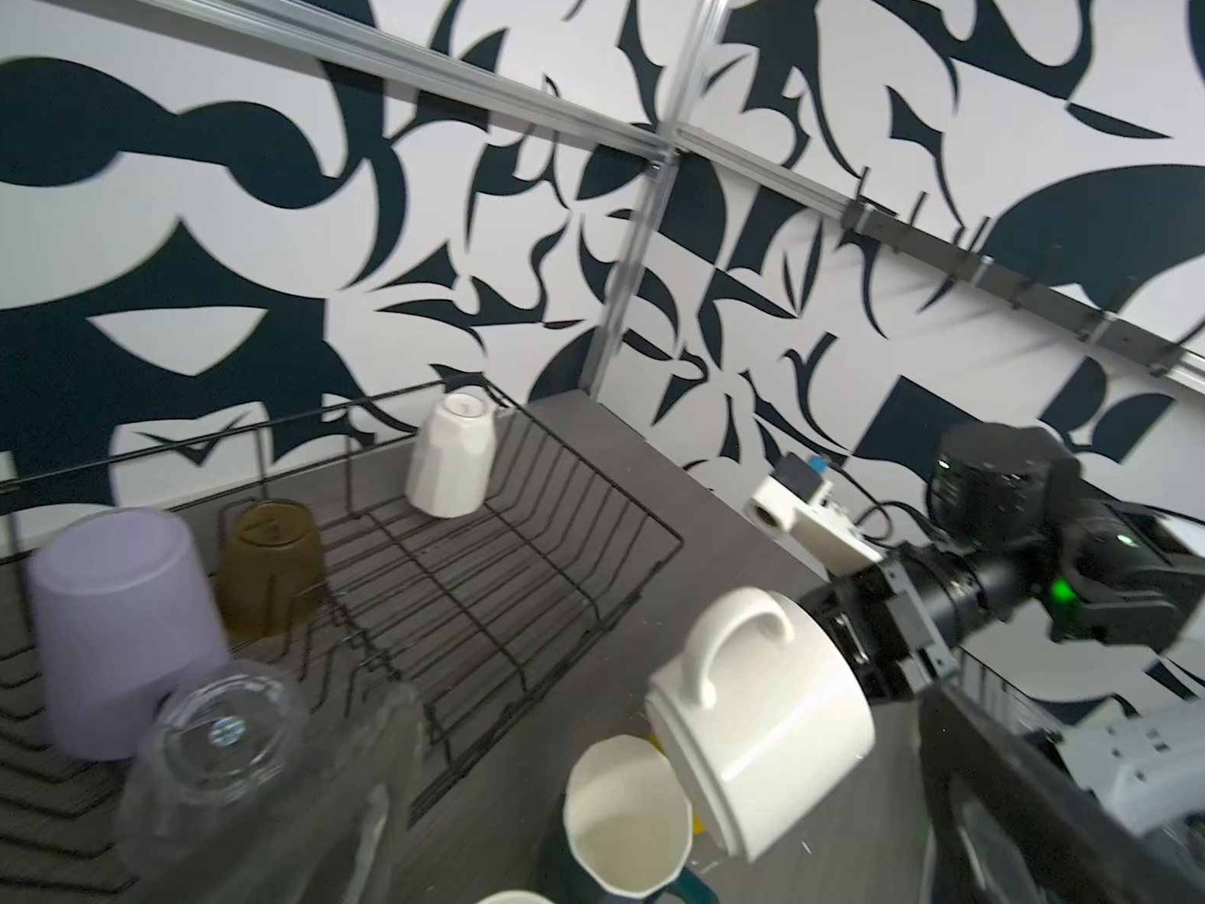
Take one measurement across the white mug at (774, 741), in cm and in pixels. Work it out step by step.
Physical span ~ 8.8 cm
Edges: (686, 641), (823, 796)
Apparent span = sqrt((823 - 686)**2 + (796 - 641)**2) = 207 px
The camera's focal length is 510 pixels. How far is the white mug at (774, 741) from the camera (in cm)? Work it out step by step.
Distance = focal length * physical span / apparent span = 510 * 8.8 / 207 = 21.7 cm
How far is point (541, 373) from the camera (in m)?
0.902
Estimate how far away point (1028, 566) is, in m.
0.325
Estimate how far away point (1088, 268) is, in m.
0.595
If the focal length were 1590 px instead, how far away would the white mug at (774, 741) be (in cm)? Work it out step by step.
Distance = focal length * physical span / apparent span = 1590 * 8.8 / 207 = 67.6 cm
